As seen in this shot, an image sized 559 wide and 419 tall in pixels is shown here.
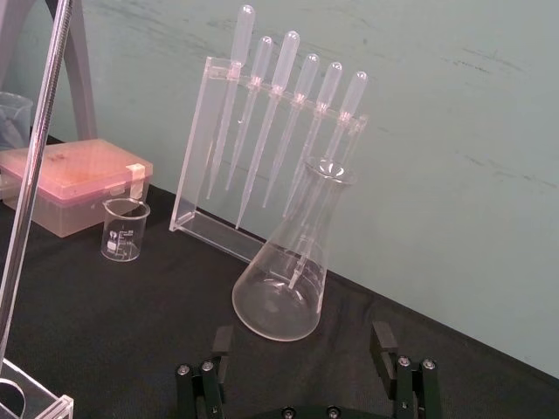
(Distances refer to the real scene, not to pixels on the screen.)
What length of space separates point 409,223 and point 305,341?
391 millimetres

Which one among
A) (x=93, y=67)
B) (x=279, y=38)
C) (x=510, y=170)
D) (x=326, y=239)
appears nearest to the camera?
(x=326, y=239)

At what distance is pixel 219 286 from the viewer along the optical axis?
33.5 cm

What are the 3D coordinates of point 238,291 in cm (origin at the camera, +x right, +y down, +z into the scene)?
(-4.0, 6.9, 31.3)

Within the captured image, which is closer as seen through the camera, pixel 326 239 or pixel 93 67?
pixel 326 239

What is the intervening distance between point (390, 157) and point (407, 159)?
2.8cm

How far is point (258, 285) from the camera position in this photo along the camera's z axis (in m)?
0.31

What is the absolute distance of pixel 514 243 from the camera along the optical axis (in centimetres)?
57.7

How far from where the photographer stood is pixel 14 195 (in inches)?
13.02

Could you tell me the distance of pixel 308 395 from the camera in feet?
0.86

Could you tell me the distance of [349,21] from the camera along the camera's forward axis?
0.56 metres

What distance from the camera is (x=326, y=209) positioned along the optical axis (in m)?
0.27

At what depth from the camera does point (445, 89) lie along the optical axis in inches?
21.35

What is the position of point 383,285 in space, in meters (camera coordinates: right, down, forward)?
(0.200, 0.140, 0.679)

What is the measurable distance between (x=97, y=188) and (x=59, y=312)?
0.13 m

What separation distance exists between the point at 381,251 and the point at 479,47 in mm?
370

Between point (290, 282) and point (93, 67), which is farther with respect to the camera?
point (93, 67)

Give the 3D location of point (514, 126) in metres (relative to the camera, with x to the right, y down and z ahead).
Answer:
(0.358, -0.138, 0.526)

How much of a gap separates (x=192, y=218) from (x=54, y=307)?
0.18m

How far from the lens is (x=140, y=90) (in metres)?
0.73

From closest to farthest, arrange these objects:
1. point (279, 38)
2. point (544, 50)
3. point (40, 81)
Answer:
1. point (544, 50)
2. point (279, 38)
3. point (40, 81)

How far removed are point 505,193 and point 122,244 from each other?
570mm

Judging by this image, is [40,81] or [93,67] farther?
[40,81]
